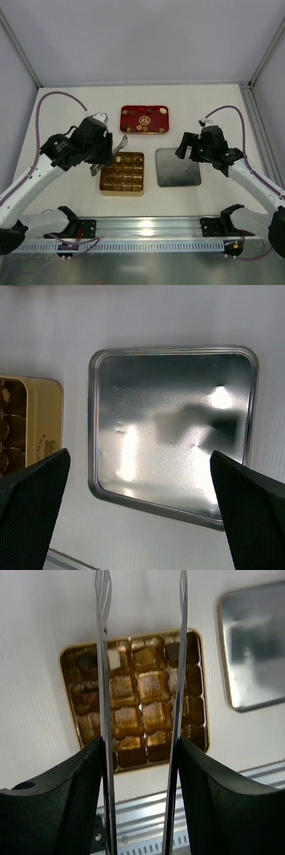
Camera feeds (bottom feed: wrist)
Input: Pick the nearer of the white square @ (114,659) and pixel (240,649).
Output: white square @ (114,659)
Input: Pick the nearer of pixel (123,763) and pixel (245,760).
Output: pixel (123,763)
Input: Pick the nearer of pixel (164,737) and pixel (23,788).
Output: pixel (23,788)
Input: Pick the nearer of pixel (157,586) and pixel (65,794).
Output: pixel (65,794)
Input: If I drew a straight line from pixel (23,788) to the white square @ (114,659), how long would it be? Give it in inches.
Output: 10.2
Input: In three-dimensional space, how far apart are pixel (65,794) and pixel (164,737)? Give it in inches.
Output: 10.8
